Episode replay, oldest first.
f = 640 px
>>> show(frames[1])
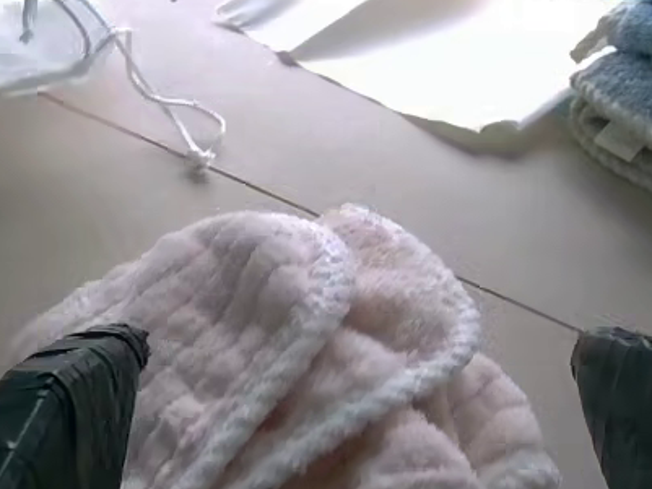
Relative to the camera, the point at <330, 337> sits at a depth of 0.161m.
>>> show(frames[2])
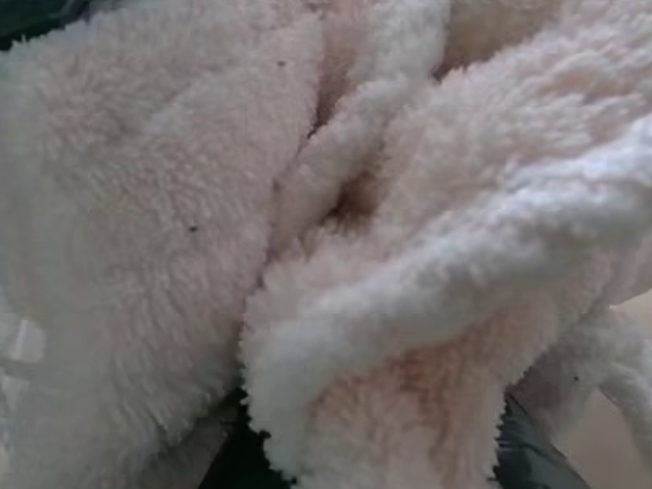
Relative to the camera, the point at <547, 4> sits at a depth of 0.063m.
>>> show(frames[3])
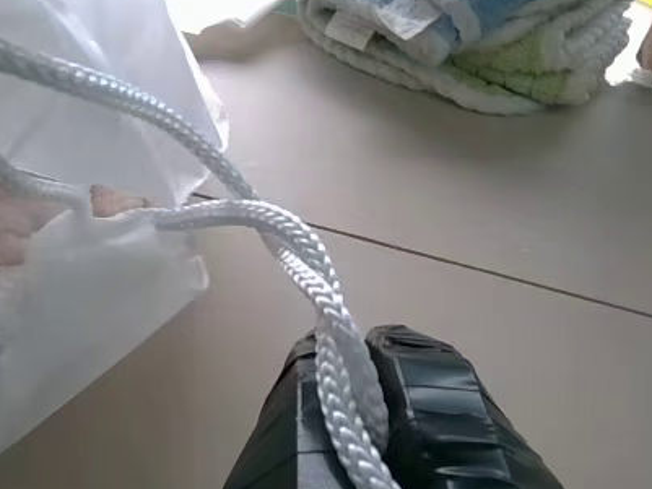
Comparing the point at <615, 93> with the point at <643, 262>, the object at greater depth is the point at <615, 93>.
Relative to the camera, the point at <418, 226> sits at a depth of 0.219m.
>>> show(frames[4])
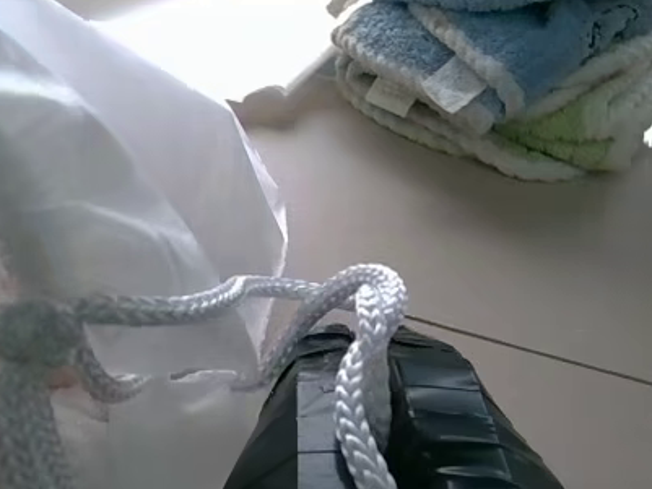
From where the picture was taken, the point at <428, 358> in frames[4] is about 0.073m away.
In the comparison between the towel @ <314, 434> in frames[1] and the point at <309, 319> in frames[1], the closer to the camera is the towel @ <314, 434> in frames[1].
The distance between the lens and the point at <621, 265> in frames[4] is 0.250m.
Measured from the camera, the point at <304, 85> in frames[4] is 0.335m away.
